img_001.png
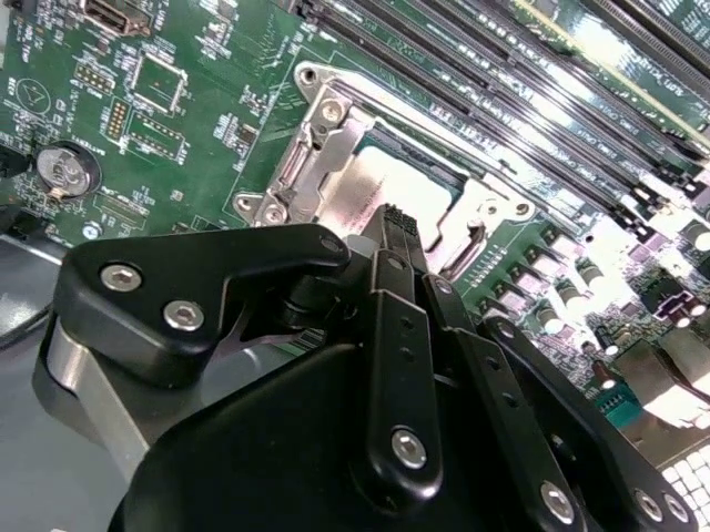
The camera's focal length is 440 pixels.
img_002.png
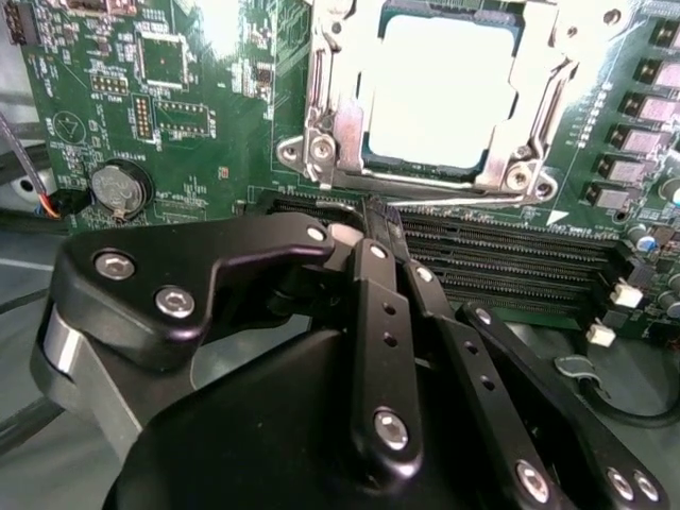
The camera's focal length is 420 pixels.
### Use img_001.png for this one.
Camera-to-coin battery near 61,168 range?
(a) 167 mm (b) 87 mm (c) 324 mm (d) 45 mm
a

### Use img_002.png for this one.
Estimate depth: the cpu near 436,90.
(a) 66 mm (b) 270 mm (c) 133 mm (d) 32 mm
c

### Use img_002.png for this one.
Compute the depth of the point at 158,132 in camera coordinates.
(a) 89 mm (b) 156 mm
b

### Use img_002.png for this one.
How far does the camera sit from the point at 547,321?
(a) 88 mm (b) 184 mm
b

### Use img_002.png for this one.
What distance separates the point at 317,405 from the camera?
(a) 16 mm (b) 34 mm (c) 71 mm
c

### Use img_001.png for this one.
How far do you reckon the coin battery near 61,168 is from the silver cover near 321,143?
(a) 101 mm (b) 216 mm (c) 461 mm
a

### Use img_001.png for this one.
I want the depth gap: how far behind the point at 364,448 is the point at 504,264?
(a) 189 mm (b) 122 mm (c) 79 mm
b

